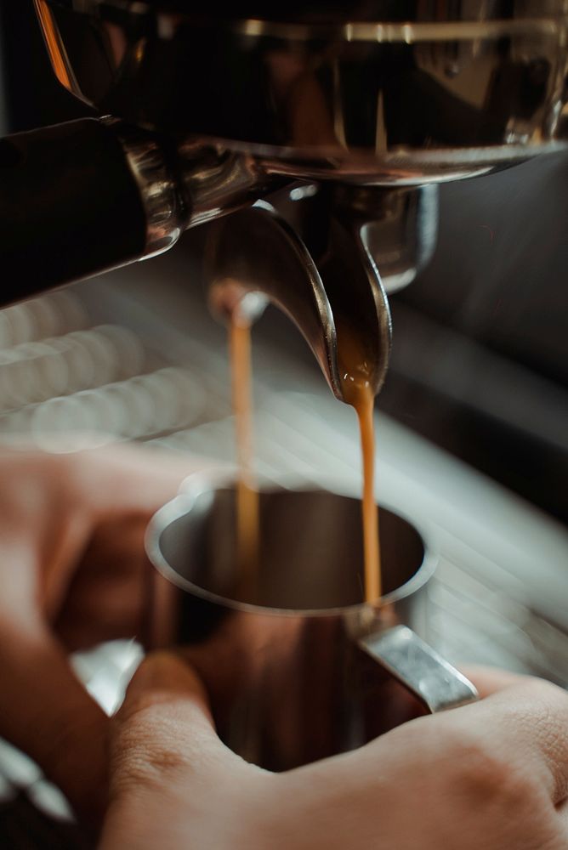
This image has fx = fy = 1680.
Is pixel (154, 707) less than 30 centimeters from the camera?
Nope.
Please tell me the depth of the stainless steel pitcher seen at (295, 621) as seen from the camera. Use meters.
Maybe 0.389 meters.
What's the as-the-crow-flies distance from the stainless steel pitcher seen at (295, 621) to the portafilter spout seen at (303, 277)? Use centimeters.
8.0 centimeters
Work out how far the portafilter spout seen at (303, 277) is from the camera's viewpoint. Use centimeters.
Estimated at 37.3 centimeters.
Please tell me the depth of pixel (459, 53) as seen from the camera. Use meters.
Its depth is about 0.324 meters.
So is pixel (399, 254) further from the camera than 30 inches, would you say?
Nope.
